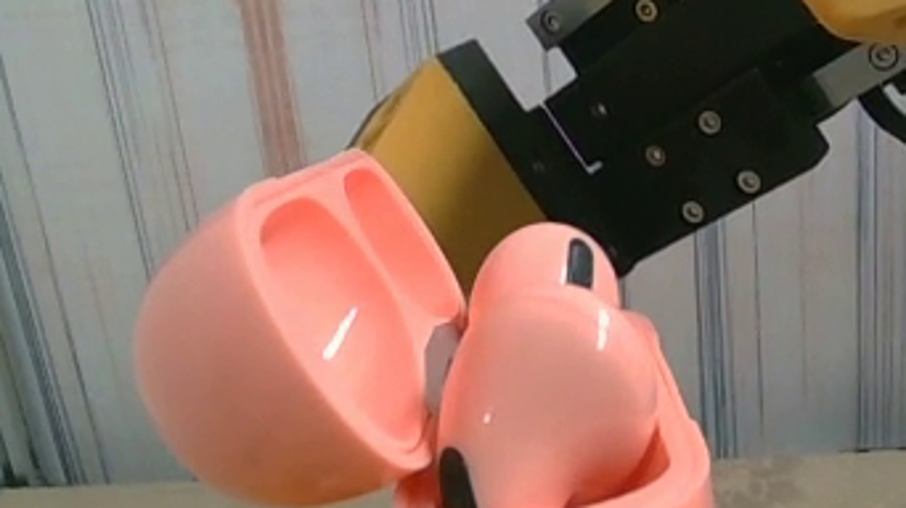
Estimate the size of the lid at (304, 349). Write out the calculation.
Actual span ≈ 2.3 cm
Endpoints: (230, 201), (374, 488)
Span in pixels = √((374 − 230)² + (488 − 201)²) = 321 px
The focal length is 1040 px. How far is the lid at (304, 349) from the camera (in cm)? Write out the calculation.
Depth = focal length × actual span ÷ span in pixels = 1040 × 2.3 ÷ 321 = 7.5 cm
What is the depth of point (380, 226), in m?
0.09
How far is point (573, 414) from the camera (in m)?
0.07
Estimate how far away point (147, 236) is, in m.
0.77
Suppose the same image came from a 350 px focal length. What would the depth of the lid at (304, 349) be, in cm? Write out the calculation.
Depth = focal length × actual span ÷ span in pixels = 350 × 2.3 ÷ 321 = 2.5 cm
